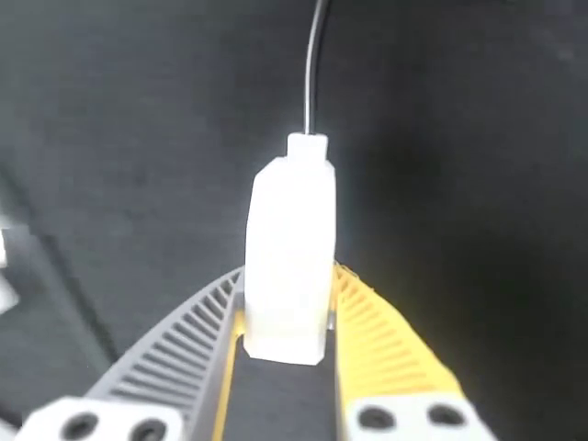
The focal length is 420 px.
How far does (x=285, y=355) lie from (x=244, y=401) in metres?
0.07

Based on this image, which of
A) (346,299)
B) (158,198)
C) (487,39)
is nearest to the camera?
(346,299)

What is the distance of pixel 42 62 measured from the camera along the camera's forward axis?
155 millimetres

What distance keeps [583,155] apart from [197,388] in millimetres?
139

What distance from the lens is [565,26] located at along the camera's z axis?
0.13 metres

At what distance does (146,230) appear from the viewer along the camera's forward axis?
0.532ft

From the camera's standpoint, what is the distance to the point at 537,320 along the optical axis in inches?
5.87

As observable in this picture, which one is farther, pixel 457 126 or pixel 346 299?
pixel 457 126

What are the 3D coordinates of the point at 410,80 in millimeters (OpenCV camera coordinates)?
(42, -45, 140)

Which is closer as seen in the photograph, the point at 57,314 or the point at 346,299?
the point at 346,299

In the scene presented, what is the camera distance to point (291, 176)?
108mm

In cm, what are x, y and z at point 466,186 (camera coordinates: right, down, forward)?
(6.3, -1.0, 14.4)

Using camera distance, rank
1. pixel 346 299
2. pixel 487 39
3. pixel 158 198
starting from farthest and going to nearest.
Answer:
pixel 158 198 > pixel 487 39 > pixel 346 299

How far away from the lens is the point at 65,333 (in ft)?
0.57

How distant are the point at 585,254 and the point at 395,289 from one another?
0.07 meters

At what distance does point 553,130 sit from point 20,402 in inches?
9.38

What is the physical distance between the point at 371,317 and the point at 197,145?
88 mm

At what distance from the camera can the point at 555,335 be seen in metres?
0.15

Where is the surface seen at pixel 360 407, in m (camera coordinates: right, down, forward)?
(0.014, 0.035, 0.077)

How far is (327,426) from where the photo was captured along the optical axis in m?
0.17

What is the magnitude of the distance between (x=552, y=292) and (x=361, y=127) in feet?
0.29

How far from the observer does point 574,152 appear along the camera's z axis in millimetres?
138

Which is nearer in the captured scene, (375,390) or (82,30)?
(375,390)
